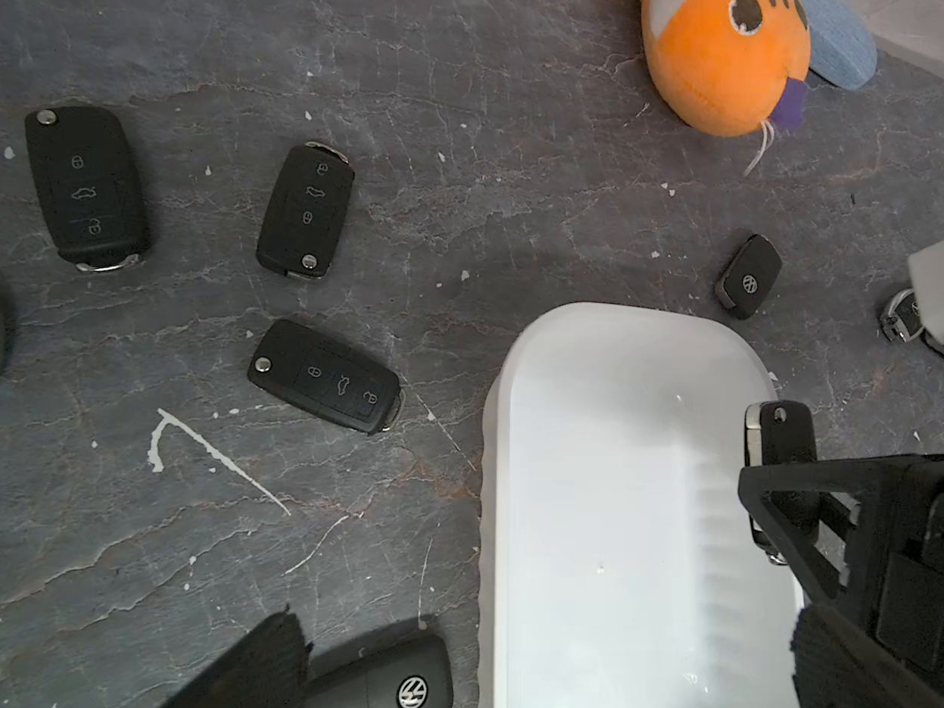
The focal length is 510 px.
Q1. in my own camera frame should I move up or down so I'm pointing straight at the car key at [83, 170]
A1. up

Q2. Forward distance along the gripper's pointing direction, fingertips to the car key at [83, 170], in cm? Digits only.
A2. 16.3

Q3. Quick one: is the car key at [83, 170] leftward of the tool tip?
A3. yes

